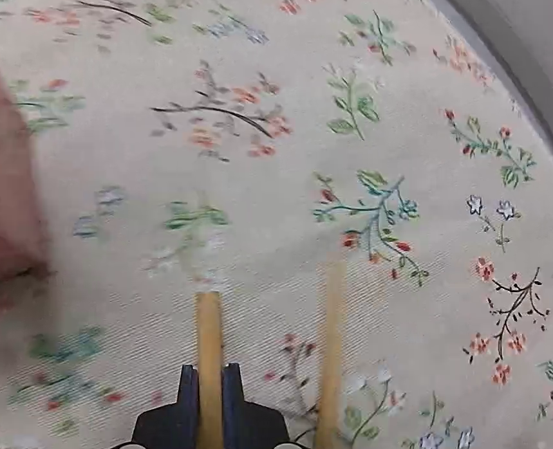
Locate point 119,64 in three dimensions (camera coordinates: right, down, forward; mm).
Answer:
(-67, -75, 159)

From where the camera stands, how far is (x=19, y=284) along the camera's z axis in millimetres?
121

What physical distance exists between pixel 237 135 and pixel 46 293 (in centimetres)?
9.5

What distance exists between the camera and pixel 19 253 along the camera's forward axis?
0.108 metres

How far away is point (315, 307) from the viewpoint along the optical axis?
0.449 ft

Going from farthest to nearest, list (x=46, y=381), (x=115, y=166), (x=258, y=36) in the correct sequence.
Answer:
1. (x=258, y=36)
2. (x=115, y=166)
3. (x=46, y=381)

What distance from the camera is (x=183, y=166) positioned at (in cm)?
14.7

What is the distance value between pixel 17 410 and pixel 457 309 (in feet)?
0.563

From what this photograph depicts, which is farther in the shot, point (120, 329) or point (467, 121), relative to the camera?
point (467, 121)

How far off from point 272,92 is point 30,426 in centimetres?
16.3

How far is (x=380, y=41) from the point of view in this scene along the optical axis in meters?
0.190

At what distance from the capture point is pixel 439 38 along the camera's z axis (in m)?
0.203

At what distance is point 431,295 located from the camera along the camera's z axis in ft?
0.480

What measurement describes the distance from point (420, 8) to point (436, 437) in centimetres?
23.2

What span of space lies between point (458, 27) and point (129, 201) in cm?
75.6

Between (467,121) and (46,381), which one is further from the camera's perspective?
(467,121)

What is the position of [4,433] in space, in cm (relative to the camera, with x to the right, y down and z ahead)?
(-9.4, 7.2, 10.0)

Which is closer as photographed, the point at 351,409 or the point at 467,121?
the point at 351,409

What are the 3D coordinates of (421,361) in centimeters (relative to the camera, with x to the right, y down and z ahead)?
(5.7, 4.9, 13.7)

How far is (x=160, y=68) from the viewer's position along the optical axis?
16.2 cm

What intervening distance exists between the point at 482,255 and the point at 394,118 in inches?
2.81

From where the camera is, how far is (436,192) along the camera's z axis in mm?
163

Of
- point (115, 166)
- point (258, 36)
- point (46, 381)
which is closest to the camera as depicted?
point (46, 381)
